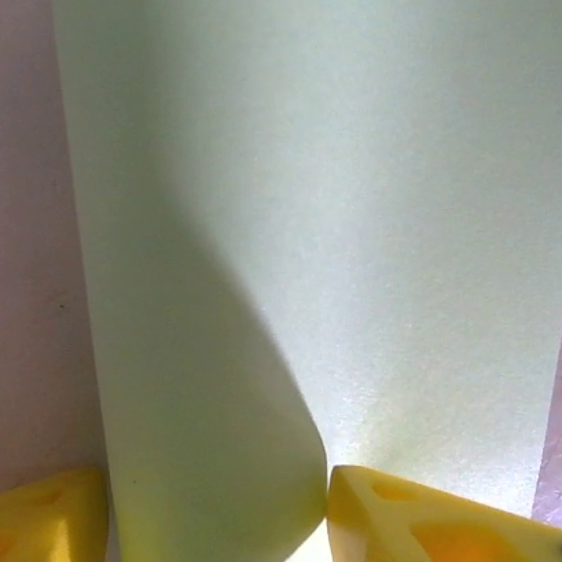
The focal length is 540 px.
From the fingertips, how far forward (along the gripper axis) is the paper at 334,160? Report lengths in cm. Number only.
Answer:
1.2
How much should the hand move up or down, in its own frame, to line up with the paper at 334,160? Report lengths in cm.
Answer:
up 5.5
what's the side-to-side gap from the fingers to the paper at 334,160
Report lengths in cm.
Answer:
right 1.7
